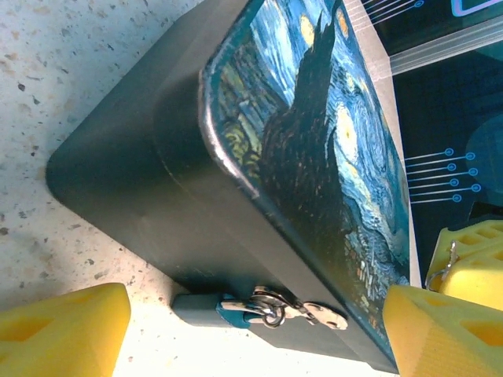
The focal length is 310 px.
1. Lateral offset direction of the padlock located at (206, 309) relative to the TCP: left or right?
left
2. To get the tool pointing straight at the painted tin located at (314, 157), which way do I go and by how much (m)?
0.017 to the right / 0.040 up
3. What left-right shift would put the TCP in line with the key located at (451, 253) (m)?
0.093 to the right
4. How far forward until the jaws are level with the padlock located at (206, 309) (m)?
0.018
